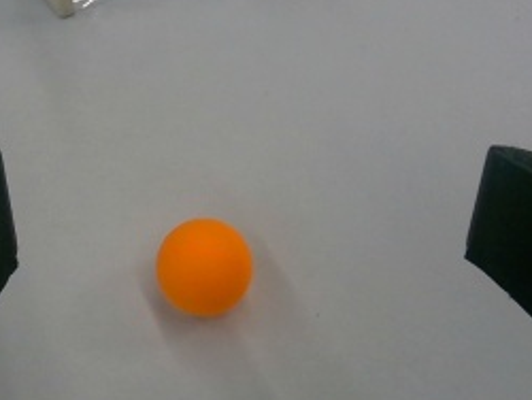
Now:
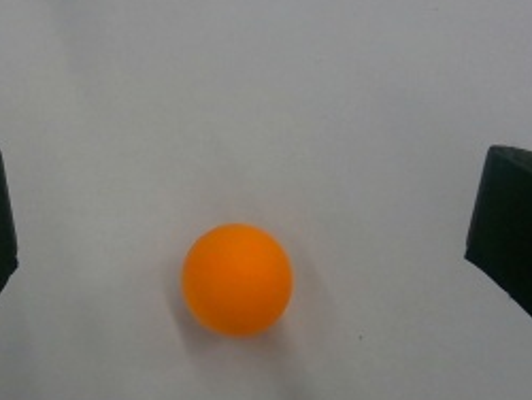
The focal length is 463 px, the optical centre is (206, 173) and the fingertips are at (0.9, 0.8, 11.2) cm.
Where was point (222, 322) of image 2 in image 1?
[192, 303]
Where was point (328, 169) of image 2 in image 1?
[281, 179]
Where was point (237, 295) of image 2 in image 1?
[204, 275]
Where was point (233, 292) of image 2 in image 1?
[200, 273]
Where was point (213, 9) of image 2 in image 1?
[174, 56]
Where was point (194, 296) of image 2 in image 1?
[167, 284]
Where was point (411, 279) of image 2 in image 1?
[363, 268]
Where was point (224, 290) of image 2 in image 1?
[193, 272]
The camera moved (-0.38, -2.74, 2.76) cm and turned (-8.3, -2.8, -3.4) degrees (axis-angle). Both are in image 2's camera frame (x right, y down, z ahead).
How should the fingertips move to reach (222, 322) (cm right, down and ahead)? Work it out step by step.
In image 1: (192, 303)
Lens distortion: small
With the camera's turn undone = (192, 303) rotated by (8.3, 2.8, 3.4) degrees = (209, 233)
Shift in y = 233 - 322 = -89 px
Pixels from centre = 233 - 173 = 60 px
Depth = (focal length * move down - pixels from centre * move ahead) / shift = (463 * (-2.74) - 60 * 2.76) / (-89) = (-1268.62 - 165.6) / (-89) = -1434.22 / (-89) = 16.1 cm
Right of the camera = (x - centre x) * depth / focal length = (222 - 206) * 16.1 / 463 = 0.6 cm
Down from the camera = (y - centre y) * depth / focal length = (322 - 173) * 16.1 / 463 = 5.2 cm
From the fingertips = (right, down, depth) - fingertips = (0.6, 5.2, 16.1) - (0.9, 0.8, 11.2) = (-0.3, 4.4, 4.9) cm
Between the fingers? no
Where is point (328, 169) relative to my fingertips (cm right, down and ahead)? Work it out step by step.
In image 1: (281, 179)
Lens distortion: small
With the camera's turn undone = (281, 179) rotated by (8.3, 2.8, 3.4) degrees = (307, 117)
Shift in y = 117 - 169 = -52 px
Pixels from centre = 117 - 173 = -56 px
Depth = (focal length * move down - pixels from centre * move ahead) / shift = (463 * (-2.74) - (-56) * 2.76) / (-52) = (-1268.62 - (-154.56)) / (-52) = -1114.06 / (-52) = 21.4 cm
Right of the camera = (x - centre x) * depth / focal length = (328 - 206) * 21.4 / 463 = 5.6 cm
Down from the camera = (y - centre y) * depth / focal length = (169 - 173) * 21.4 / 463 = -0.2 cm
From the fingertips = (right, down, depth) - fingertips = (5.6, -0.2, 21.4) - (0.9, 0.8, 11.2) = (4.7, -1.0, 10.2) cm
Between the fingers? no
